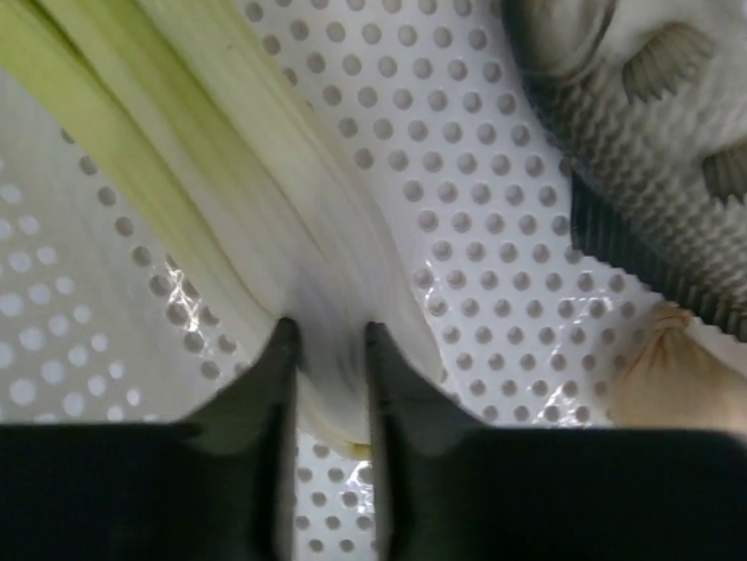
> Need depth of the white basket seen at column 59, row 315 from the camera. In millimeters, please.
162 mm
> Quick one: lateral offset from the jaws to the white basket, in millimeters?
88 mm to the left
